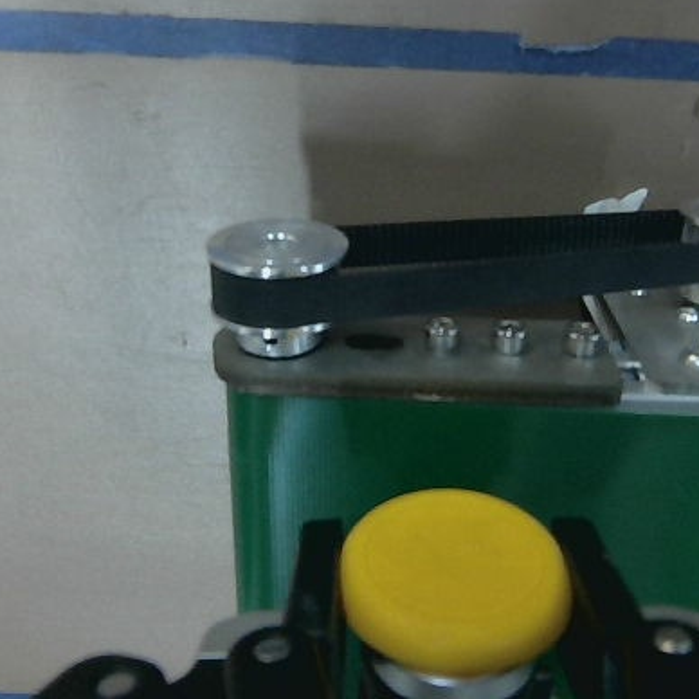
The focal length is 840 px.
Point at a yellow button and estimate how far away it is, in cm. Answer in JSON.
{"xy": [456, 586], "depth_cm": 13.4}
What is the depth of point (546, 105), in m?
0.214
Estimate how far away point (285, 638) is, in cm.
11.4
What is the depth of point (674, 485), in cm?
17.2
